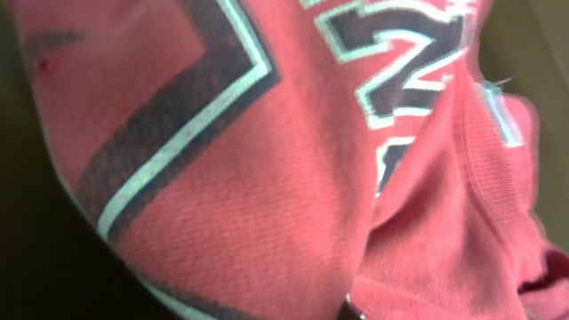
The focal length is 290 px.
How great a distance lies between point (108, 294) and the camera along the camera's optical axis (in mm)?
86

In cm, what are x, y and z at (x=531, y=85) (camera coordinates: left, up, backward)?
(-41.0, 12.6, -47.8)

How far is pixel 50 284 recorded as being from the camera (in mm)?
80

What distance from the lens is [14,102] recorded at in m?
0.09

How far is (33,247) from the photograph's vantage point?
0.08 meters

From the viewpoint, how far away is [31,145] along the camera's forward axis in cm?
8.8

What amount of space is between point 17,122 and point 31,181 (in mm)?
19

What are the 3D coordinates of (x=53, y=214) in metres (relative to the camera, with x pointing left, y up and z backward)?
(0.069, -0.016, -0.084)

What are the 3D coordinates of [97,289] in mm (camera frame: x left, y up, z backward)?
(57, -38, -85)

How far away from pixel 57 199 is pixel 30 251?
0.59 inches

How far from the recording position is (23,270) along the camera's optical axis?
0.08m

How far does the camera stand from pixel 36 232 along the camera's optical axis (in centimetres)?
8.1

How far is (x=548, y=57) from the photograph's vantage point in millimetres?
645

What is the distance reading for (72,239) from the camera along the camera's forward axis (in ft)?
0.28
